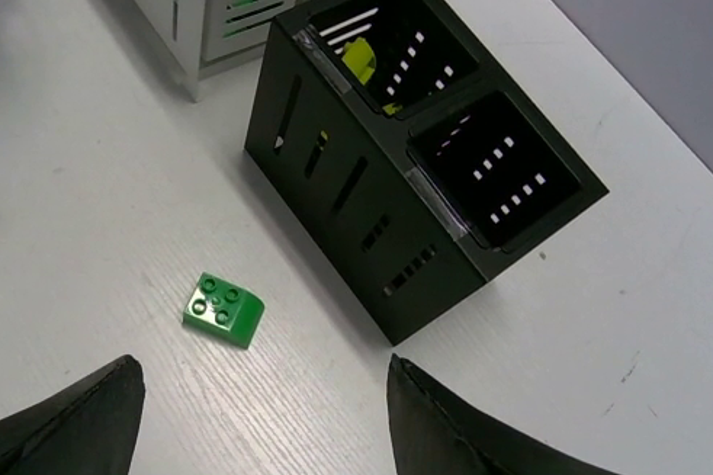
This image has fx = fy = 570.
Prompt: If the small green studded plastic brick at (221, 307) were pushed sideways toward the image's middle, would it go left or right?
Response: right

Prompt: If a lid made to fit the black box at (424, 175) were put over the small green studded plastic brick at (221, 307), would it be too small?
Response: no

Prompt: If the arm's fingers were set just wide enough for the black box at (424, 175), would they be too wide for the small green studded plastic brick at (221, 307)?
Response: yes

